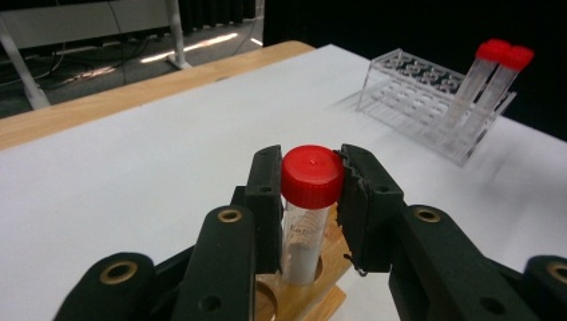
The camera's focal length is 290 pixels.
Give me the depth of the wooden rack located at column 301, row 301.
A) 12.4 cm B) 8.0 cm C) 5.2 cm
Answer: A)
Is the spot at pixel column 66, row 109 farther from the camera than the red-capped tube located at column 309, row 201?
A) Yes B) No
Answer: A)
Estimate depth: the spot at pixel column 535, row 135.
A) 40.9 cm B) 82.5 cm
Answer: A)
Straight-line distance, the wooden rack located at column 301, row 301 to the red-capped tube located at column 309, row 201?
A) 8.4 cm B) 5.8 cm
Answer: B)
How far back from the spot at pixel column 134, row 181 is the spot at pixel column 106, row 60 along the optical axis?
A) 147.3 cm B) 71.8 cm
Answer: A)
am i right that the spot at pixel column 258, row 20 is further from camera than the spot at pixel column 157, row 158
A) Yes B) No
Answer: A)
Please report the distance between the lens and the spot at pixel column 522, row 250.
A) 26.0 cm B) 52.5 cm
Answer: A)
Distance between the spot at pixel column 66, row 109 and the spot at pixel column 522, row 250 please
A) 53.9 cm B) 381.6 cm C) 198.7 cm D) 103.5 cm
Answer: A)
